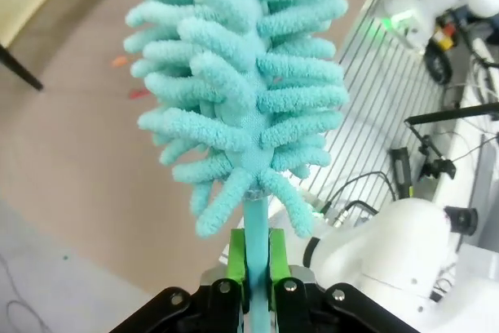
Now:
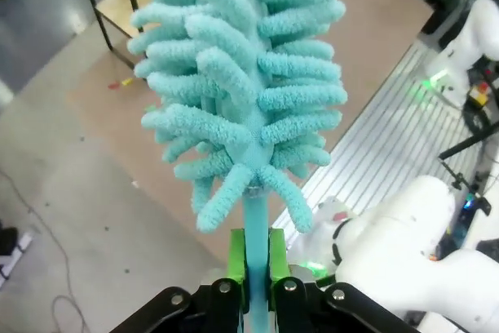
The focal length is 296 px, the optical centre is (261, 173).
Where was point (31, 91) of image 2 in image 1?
out of view
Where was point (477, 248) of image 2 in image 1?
[442, 215]
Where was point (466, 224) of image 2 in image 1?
[433, 187]
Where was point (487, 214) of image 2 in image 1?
[452, 177]
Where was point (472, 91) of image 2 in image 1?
[437, 33]
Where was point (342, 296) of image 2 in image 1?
on the gripper
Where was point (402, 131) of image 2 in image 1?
[361, 84]
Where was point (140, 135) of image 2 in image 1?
[33, 167]
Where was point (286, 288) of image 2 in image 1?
on the gripper
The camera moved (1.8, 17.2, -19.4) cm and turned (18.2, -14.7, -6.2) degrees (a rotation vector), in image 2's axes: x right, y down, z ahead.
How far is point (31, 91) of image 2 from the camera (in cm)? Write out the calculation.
Same point in image 1: out of view, so can't triangulate
Estimated depth ≈ 154.8 cm
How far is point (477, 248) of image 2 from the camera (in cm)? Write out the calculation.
Same point in image 1: (442, 215)
Lens distortion: too large to triangulate
Estimated depth ≈ 72.1 cm
